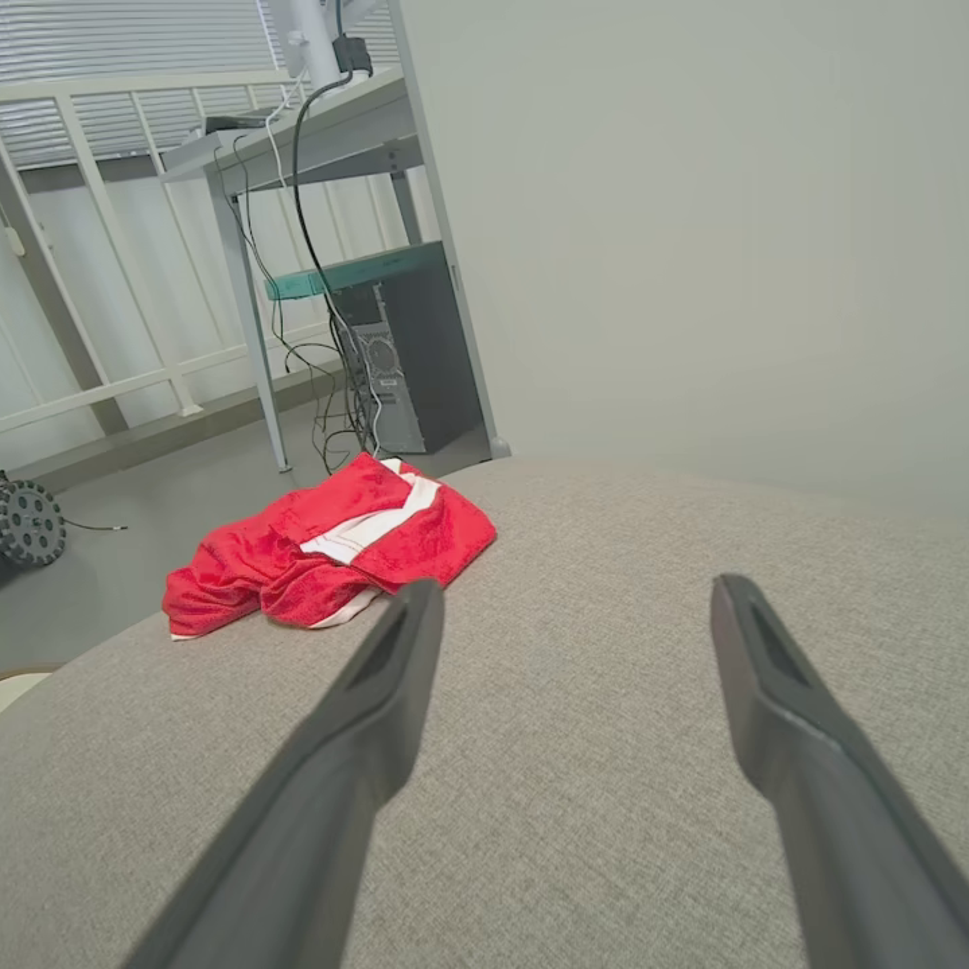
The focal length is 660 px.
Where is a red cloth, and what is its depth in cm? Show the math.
Pixel: (381, 529)
Endpoints: (163, 606), (463, 498)
Apparent size = sqrt((463 - 163)^2 + (606 - 498)^2) = 319 px
Physical size ≈ 20.3 cm
Depth = focal length * physical size / apparent size = 660 * 20.3 / 319 = 42.0 cm
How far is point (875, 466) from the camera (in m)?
0.673
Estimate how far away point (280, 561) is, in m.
0.420
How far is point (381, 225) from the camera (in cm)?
250.8
